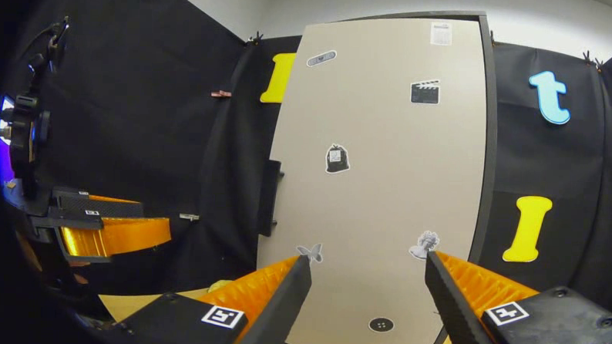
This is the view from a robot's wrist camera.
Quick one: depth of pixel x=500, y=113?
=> 643 mm
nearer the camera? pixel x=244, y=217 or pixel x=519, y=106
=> Pixel x=519, y=106
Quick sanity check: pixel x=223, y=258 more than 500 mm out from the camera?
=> Yep
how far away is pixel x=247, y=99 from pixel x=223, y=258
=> 798 mm
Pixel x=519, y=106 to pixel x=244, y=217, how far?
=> 1172 mm
